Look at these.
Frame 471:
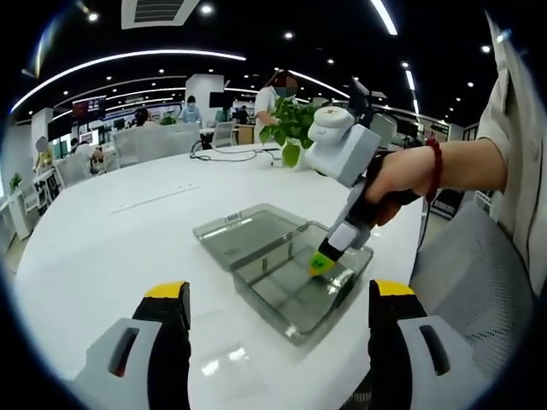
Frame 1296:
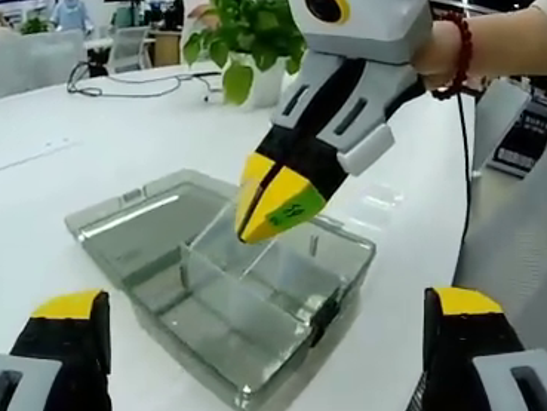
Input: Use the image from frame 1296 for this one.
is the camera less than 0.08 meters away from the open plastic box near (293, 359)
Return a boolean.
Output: false
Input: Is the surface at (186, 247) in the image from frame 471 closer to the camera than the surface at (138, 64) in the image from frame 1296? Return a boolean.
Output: true
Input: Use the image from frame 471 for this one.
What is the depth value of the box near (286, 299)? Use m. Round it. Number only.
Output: 0.21
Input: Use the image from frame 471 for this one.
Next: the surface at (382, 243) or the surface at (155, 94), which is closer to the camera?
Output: surface at (382, 243)
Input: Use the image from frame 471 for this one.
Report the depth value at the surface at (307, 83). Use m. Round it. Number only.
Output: 4.72
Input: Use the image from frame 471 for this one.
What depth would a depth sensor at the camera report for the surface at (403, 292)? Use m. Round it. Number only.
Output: 0.08
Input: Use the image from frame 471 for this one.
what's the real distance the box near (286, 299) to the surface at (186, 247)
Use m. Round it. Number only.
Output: 0.19
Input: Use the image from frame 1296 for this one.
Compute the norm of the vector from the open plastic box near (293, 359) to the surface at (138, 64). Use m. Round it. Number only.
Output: 3.17
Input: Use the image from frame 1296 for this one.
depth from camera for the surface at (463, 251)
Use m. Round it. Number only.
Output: 0.32
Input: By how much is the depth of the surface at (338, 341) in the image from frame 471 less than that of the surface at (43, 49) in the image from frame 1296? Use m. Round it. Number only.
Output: 0.62
